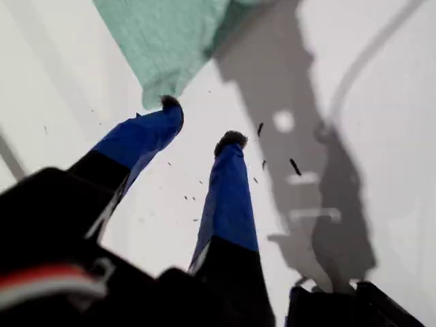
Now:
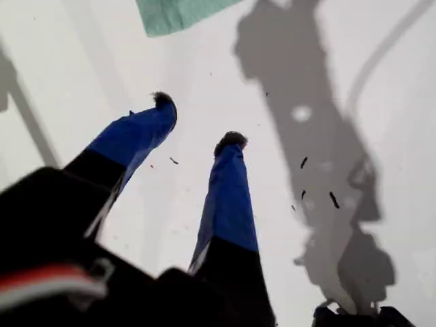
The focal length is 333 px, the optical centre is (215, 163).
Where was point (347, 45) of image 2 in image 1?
out of view
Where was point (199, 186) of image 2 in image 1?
[161, 168]
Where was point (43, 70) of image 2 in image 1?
out of view
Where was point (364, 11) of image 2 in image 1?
out of view
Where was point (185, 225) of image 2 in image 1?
[153, 212]
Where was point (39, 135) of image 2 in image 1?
out of view
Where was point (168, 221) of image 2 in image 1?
[135, 209]
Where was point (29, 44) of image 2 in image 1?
out of view
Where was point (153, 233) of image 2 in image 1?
[122, 224]
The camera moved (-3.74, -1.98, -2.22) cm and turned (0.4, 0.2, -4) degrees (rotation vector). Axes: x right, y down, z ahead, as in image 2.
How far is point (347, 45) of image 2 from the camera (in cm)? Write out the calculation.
In image 1: out of view, so can't triangulate
Depth ~ 24.0 cm
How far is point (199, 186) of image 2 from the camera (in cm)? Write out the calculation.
In image 1: (161, 168)
Lens distortion: small
Corrected for the turn = (161, 168) rotated by (-0.4, -0.2, 4) degrees = (160, 167)
Parallax in x = 160 - 199 = -39 px
Pixels from centre = 160 - 215 = -55 px
Depth = (focal length * move right - pixels from centre * move ahead) / parallax = (333 * (-3.74) - (-55) * (-2.22)) / (-39) = (-1245.42 - 122.1) / (-39) = -1367.52 / (-39) = 35.1 cm
